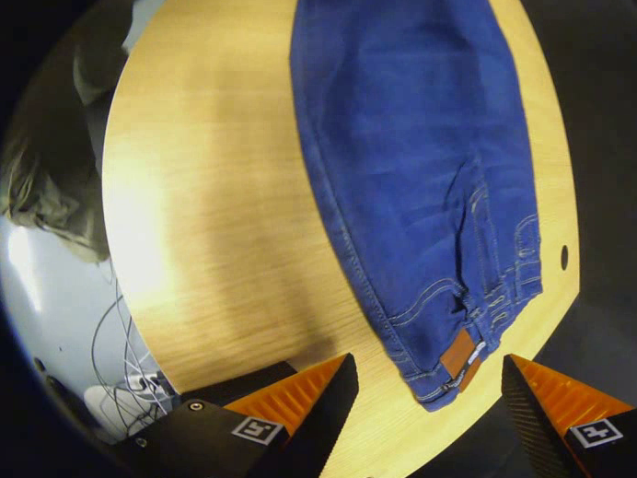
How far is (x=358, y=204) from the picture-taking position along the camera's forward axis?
16.4 centimetres

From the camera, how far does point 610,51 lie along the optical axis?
232 mm

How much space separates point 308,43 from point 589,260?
64.4cm

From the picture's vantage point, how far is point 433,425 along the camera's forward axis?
211mm

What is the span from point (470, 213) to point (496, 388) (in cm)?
24.9

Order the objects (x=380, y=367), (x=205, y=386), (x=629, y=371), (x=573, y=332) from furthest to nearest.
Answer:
(x=573, y=332)
(x=629, y=371)
(x=380, y=367)
(x=205, y=386)

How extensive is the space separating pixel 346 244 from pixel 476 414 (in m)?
0.279

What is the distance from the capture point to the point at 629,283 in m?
0.323

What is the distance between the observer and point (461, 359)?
19.9 cm

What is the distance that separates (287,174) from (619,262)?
616 millimetres

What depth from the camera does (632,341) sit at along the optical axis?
0.301 metres

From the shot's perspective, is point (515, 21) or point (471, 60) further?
point (515, 21)

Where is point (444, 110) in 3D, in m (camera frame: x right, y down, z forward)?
(0.089, -0.115, 0.193)

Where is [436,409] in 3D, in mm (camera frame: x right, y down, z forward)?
(85, 167, 199)

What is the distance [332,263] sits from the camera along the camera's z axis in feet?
0.557

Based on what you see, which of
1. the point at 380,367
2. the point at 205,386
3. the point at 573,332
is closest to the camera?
the point at 205,386

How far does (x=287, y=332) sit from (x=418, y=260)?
3.86 inches

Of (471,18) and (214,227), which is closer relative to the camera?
(214,227)

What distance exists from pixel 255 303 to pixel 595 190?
609 mm

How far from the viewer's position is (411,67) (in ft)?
0.574

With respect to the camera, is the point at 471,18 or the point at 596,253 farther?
the point at 596,253

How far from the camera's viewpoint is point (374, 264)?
16.9cm

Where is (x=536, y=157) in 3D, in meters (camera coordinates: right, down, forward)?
(0.285, -0.131, 0.305)
